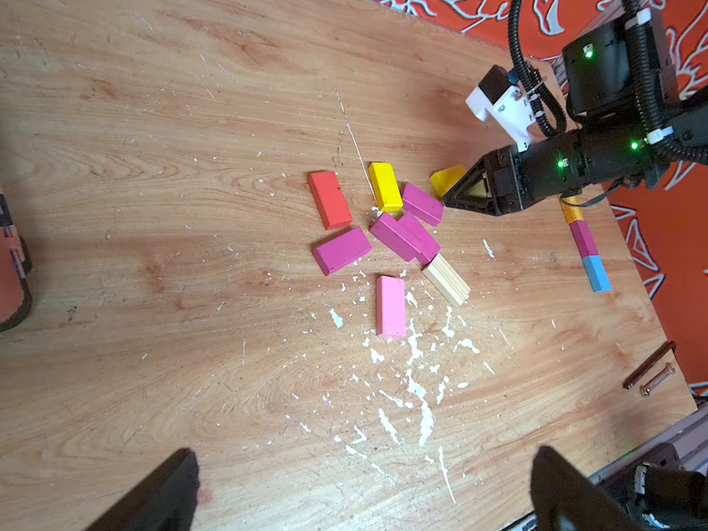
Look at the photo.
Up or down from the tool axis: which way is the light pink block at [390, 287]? It's down.
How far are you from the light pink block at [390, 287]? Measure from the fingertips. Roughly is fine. roughly 27 cm
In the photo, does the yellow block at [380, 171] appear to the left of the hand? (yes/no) no
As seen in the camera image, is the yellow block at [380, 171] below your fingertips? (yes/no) No.
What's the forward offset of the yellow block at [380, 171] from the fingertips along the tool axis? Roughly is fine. I'd say 36 cm.
